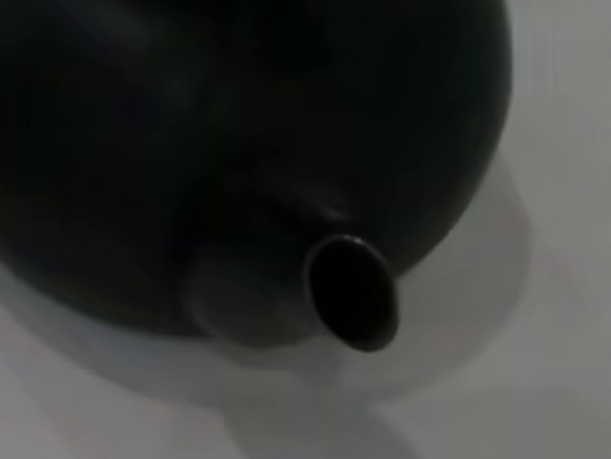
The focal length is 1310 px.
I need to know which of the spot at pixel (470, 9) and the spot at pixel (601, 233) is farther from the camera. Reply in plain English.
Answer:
The spot at pixel (601, 233) is more distant.
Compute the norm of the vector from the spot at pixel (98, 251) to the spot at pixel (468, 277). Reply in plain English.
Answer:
Straight line: 4.1 inches.
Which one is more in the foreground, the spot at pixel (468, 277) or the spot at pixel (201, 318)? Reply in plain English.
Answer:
It's the spot at pixel (201, 318).
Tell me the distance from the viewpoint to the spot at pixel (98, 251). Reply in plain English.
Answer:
It's roughly 9.5 inches from the lens.
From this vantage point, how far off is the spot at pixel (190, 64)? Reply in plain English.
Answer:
Looks like 8.9 inches.
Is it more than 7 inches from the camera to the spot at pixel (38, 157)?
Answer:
yes
